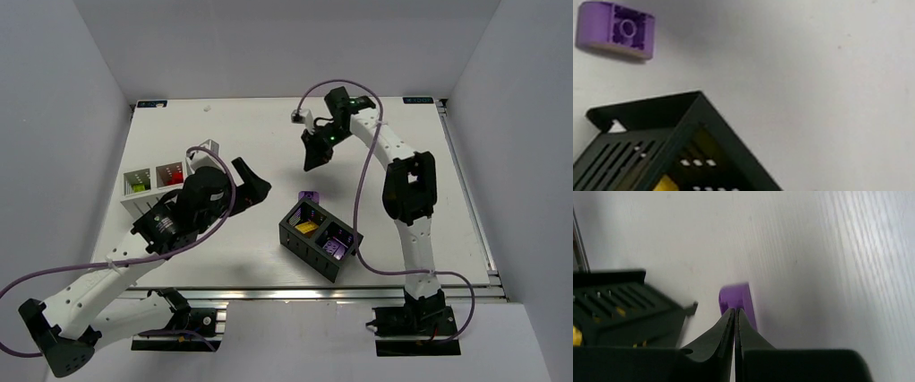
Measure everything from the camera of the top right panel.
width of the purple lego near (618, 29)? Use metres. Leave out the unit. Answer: 0.037
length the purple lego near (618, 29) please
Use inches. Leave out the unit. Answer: 2.3
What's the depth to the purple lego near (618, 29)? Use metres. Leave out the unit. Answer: 0.414
